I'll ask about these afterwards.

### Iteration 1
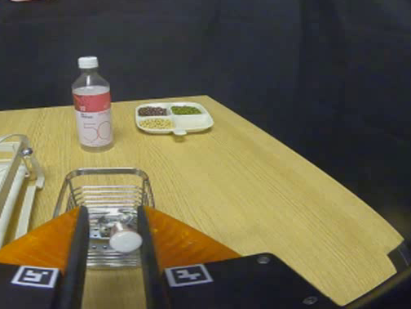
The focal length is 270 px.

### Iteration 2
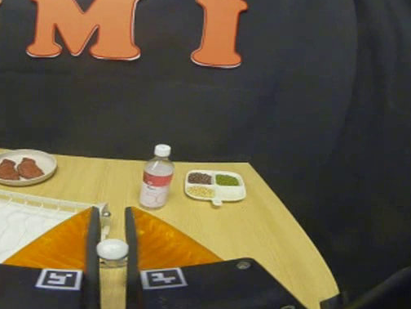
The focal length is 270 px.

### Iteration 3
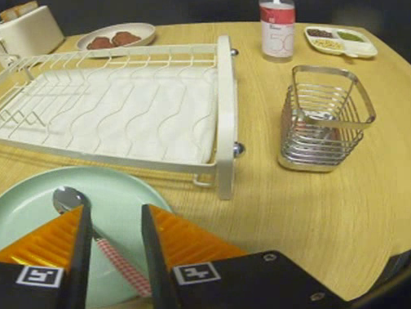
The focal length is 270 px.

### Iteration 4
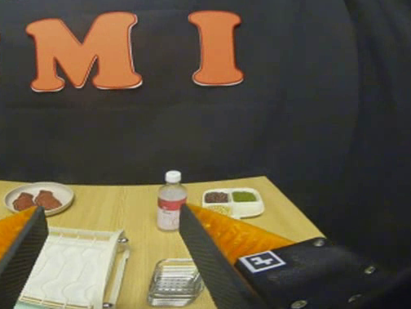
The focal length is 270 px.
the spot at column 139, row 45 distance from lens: 656 mm
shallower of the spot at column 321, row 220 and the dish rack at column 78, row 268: The dish rack at column 78, row 268
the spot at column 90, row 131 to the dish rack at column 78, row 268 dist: 467 mm
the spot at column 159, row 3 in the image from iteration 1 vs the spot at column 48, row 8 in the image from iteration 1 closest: The spot at column 48, row 8 in the image from iteration 1
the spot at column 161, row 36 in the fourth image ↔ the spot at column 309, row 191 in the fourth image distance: 800 mm
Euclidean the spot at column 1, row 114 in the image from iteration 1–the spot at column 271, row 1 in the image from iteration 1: 867 mm
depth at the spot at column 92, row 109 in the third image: 392 mm
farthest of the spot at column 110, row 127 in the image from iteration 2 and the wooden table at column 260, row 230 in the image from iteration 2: The spot at column 110, row 127 in the image from iteration 2
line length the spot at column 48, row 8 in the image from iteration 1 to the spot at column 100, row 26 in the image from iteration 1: 153 mm
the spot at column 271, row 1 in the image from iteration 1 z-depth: 708 mm
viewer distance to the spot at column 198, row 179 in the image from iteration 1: 401 mm
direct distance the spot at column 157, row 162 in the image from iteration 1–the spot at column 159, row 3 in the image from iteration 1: 518 mm
